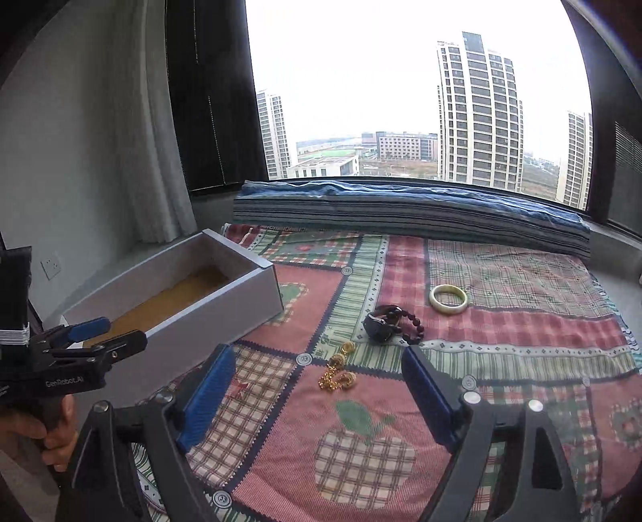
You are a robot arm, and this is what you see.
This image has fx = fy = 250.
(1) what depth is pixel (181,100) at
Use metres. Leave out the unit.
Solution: 0.771
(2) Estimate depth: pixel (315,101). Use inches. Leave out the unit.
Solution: 27.2
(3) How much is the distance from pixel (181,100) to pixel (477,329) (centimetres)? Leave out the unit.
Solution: 131.7
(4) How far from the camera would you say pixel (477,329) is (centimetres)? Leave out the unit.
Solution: 34.6
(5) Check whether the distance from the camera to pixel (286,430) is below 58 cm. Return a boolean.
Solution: True
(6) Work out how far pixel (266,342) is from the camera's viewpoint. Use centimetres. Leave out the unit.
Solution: 39.3
